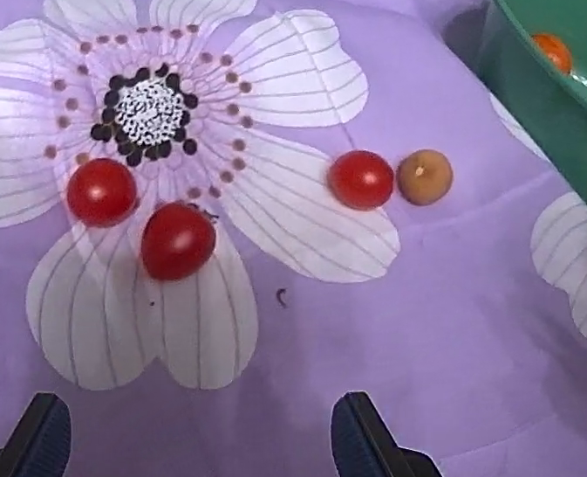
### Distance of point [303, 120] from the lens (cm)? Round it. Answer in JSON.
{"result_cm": 26}

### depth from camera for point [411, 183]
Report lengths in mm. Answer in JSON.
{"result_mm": 252}

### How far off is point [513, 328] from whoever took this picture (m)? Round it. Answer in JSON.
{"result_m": 0.23}

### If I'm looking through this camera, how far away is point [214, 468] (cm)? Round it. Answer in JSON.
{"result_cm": 16}

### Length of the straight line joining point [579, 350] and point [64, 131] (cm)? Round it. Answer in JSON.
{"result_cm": 25}

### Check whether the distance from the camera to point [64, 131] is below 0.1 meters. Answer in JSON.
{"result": false}

